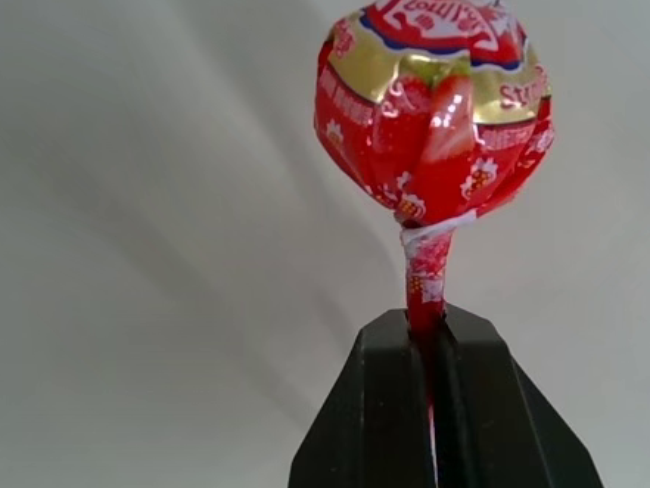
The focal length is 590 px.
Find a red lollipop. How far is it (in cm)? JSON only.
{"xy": [432, 100], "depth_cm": 7.6}
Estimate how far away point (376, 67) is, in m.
0.08
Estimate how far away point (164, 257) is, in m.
0.13
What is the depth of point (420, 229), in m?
0.08
